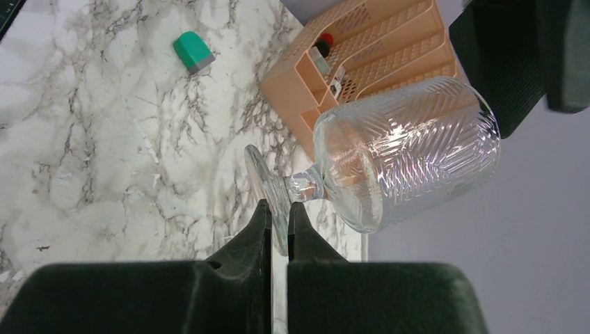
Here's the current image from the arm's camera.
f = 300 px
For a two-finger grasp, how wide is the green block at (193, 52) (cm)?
4.1 centimeters.
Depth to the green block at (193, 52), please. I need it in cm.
42.8 centimeters.
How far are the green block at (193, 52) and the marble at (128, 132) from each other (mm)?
151 millimeters.
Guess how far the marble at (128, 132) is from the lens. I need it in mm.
358 millimeters.
